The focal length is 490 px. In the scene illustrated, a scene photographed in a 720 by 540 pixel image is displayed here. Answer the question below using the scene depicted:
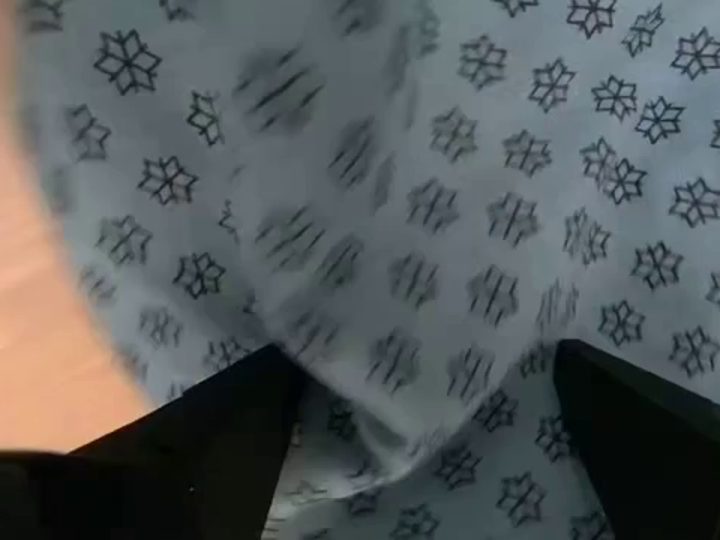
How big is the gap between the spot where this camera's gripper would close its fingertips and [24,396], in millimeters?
117

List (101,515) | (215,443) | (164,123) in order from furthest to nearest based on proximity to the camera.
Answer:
(164,123) → (215,443) → (101,515)

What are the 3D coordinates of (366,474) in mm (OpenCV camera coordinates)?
(1, 43, 102)

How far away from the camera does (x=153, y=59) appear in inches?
3.73

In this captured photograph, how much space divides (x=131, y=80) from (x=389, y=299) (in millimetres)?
66

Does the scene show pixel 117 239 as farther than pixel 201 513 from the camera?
Yes

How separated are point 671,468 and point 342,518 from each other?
6.8 centimetres

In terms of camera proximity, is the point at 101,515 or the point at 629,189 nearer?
the point at 101,515

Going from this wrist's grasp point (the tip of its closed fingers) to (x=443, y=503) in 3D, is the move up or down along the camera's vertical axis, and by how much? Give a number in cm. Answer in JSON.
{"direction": "down", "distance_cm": 3.1}

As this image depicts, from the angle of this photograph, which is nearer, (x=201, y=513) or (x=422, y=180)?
(x=201, y=513)

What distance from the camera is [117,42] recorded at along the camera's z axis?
3.68 inches

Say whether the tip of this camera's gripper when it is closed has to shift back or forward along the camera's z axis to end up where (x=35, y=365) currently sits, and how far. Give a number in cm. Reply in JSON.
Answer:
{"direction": "forward", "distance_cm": 3.1}

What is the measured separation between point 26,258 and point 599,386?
0.141m

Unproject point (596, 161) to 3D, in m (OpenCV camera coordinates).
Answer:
(0.053, -0.025, 0.108)

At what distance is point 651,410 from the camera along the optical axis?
7.2 cm

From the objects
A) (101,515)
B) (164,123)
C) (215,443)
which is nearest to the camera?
(101,515)

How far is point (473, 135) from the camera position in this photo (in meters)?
0.104

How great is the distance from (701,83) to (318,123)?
0.276 feet

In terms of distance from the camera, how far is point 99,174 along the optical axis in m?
0.099

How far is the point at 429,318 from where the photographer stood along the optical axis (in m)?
0.102

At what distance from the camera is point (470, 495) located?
10.5 centimetres

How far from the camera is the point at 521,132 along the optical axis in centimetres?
10.5

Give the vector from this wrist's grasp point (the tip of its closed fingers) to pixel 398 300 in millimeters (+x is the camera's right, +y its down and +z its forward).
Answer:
(-6, -14, -7)

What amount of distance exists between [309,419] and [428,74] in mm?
78

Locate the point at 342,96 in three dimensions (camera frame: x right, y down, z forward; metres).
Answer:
(-0.003, -0.035, 0.098)

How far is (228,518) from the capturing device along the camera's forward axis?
0.070m
